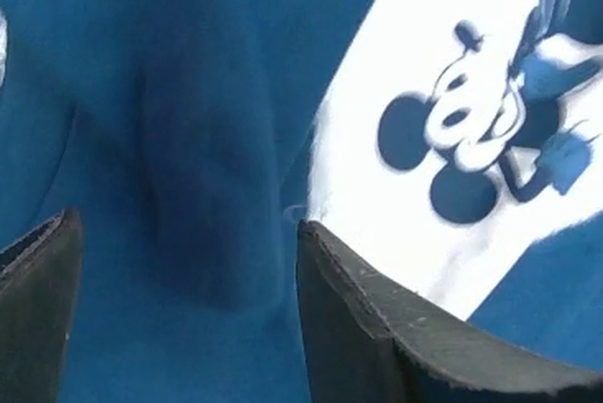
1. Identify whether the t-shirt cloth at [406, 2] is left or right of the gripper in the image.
right
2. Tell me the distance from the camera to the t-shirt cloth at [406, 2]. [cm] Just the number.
22.6
